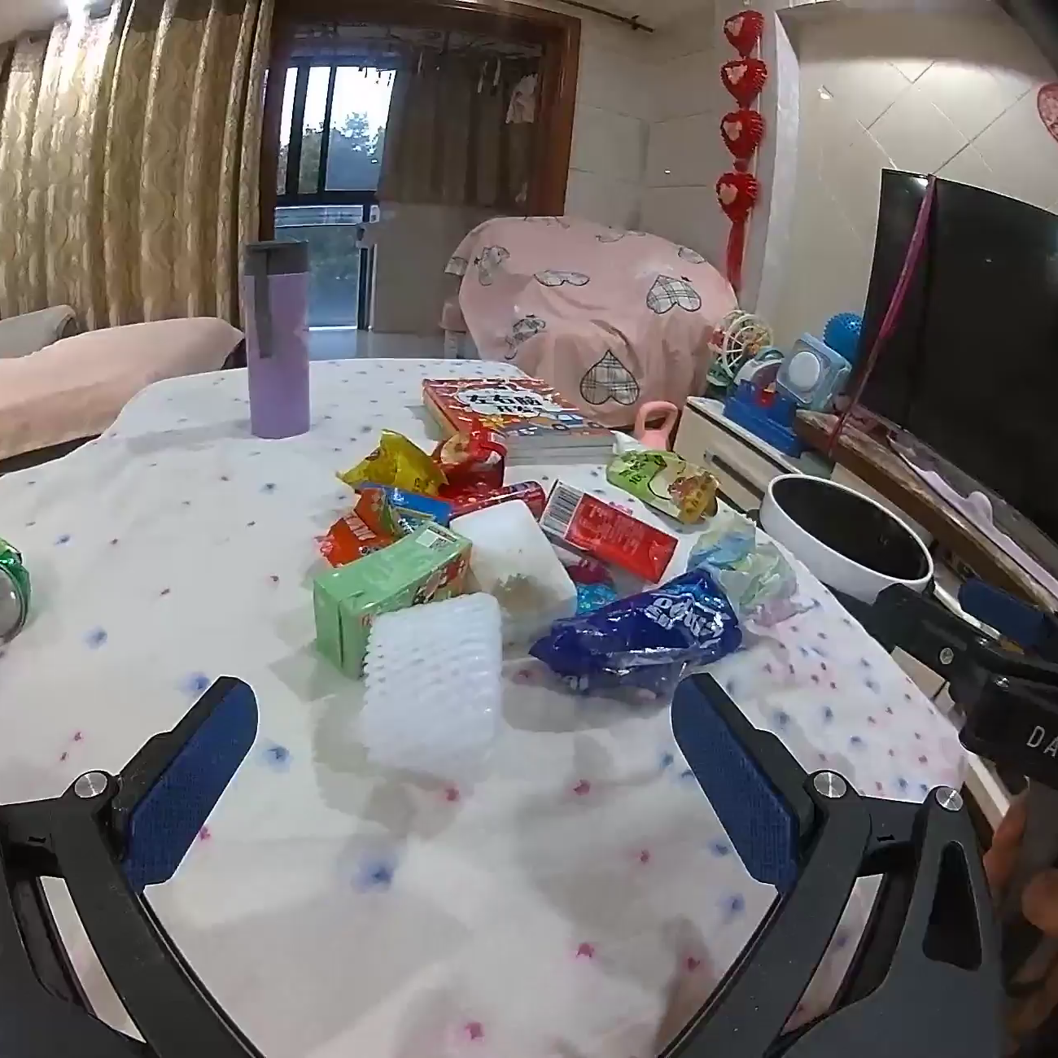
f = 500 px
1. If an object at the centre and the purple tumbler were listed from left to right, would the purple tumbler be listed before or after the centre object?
Before.
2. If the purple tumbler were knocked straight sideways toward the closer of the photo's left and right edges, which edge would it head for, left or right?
Left.
